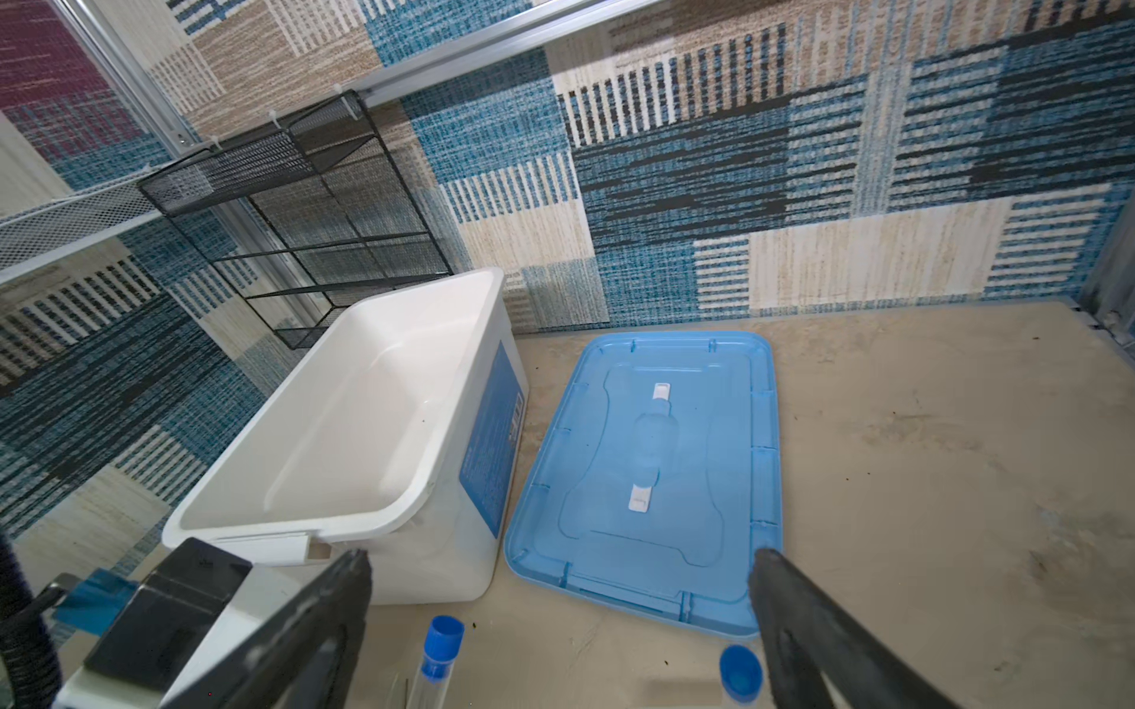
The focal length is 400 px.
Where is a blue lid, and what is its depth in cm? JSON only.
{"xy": [648, 510], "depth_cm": 38.8}
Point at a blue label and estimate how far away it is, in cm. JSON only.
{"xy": [486, 468], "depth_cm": 39.7}
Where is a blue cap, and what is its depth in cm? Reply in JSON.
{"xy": [447, 628], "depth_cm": 17.5}
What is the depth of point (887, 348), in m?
0.453
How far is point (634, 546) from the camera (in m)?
0.367
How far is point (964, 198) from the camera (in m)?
0.435
